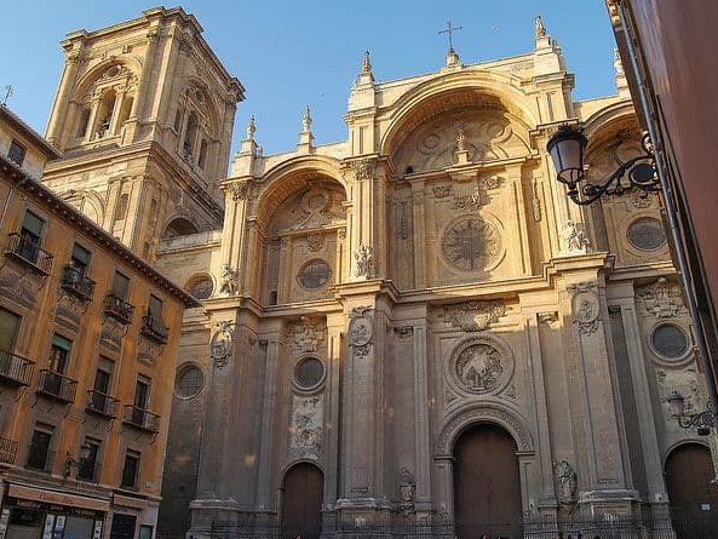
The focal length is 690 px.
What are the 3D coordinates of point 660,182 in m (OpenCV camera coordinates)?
(3.59, -1.04, 8.19)

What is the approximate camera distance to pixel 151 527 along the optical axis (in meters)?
21.8

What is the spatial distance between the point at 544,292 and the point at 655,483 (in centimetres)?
731

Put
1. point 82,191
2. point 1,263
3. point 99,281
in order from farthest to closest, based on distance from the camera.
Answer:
1. point 82,191
2. point 99,281
3. point 1,263

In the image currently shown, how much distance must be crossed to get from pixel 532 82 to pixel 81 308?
62.3 ft

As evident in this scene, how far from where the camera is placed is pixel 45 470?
17733 millimetres

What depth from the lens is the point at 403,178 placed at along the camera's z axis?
2949 centimetres

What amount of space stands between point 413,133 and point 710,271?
26.9 metres

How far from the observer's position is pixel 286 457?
26.0m

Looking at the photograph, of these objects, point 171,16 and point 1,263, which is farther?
point 171,16

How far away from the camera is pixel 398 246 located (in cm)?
2847

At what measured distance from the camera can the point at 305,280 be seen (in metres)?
29.5

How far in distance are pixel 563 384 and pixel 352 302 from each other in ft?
26.4

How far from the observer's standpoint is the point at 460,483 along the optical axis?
24211 millimetres

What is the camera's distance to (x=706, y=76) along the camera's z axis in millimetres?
2272

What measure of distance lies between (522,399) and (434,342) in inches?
158

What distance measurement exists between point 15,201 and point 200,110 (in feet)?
88.9

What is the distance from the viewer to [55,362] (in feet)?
61.4

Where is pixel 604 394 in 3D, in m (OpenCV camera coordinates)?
(7.78, 3.95, 21.69)

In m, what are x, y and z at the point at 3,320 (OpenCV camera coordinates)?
(-8.92, 1.28, 17.13)

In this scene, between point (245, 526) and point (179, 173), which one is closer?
point (245, 526)

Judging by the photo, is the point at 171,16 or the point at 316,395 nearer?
the point at 316,395

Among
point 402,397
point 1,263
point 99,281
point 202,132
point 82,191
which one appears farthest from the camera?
point 202,132
